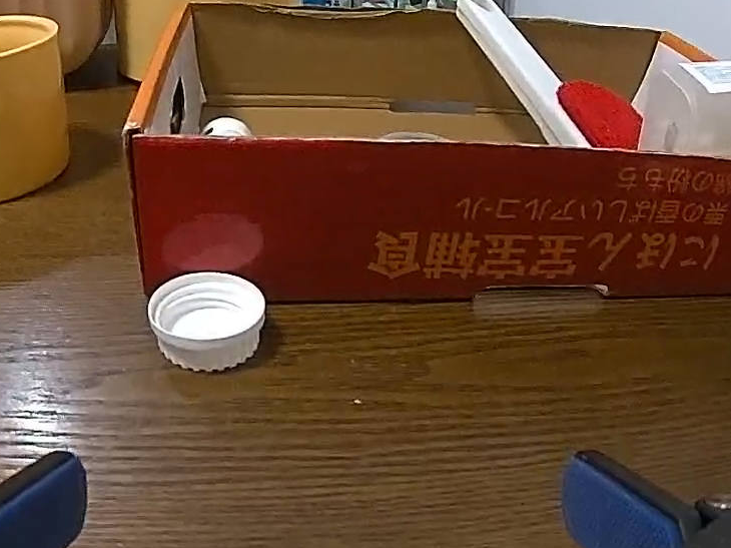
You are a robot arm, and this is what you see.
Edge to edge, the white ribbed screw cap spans 4 centimeters.
